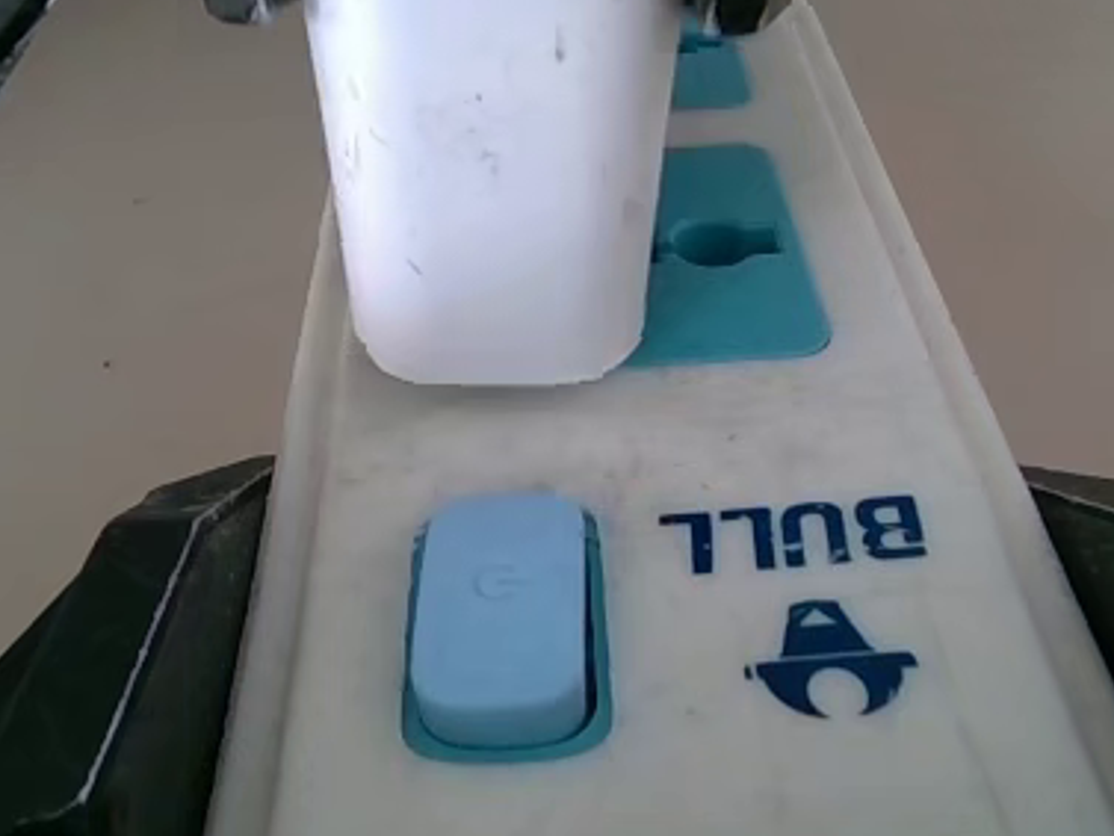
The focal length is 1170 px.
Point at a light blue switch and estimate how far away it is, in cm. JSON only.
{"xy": [500, 604], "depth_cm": 7.7}
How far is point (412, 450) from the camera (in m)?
0.09
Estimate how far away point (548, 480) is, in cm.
9.0
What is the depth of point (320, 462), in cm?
9.2
